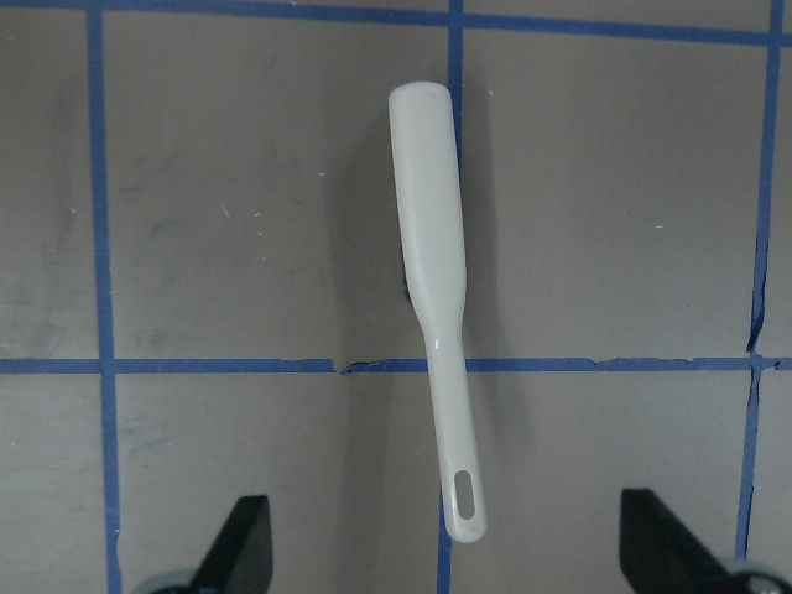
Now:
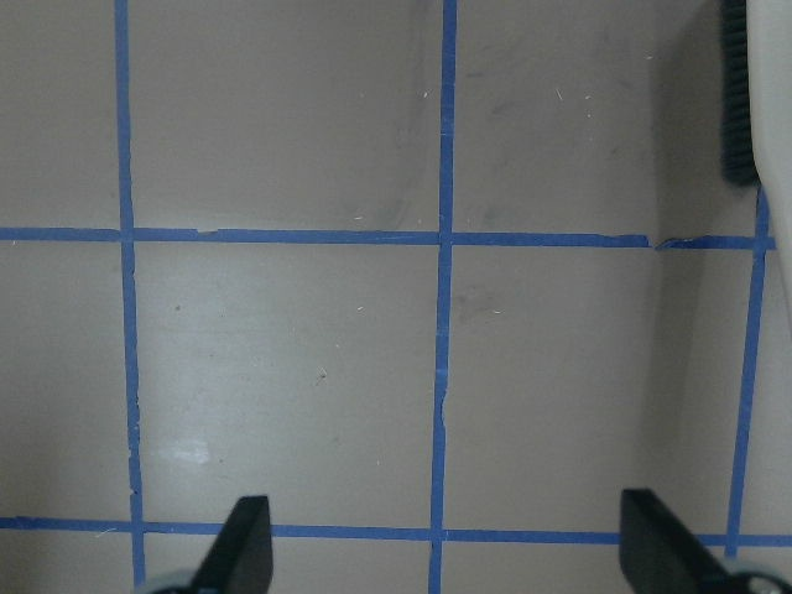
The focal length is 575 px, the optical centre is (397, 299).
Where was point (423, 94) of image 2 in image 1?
[72, 209]
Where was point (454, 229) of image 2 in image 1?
[117, 356]
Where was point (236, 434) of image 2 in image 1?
out of view
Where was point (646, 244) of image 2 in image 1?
[330, 368]
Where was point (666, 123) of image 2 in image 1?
[344, 242]
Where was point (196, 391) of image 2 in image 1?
out of view
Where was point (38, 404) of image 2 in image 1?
out of view
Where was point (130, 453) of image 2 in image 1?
out of view
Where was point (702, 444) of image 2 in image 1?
[402, 573]
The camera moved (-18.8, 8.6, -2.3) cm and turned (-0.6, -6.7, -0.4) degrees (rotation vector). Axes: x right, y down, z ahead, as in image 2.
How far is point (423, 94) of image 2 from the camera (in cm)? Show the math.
Same point in image 1: (72, 209)
Lens distortion: small
Corrected for the turn = (72, 209) rotated by (0.6, 6.7, 0.4) degrees = (156, 206)
Shift in x = 156 - 423 = -267 px
Pixels from centre = 156 - 397 = -241 px
Depth = (focal length * move right - pixels from centre * move ahead) / shift = (575 * (-18.8) - (-241) * (-2.3)) / (-267) = (-10810 - 554.3) / (-267) = -11364.3 / (-267) = 42.6 cm
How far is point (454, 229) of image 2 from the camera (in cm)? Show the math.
Same point in image 1: (117, 356)
Lens distortion: small
Corrected for the turn = (117, 356) rotated by (0.6, 6.7, 0.4) degrees = (196, 346)
Shift in x = 196 - 454 = -258 px
Pixels from centre = 196 - 397 = -201 px
Depth = (focal length * move right - pixels from centre * move ahead) / shift = (575 * (-18.8) - (-201) * (-2.3)) / (-258) = (-10810 - 462.3) / (-258) = -11272.3 / (-258) = 43.7 cm
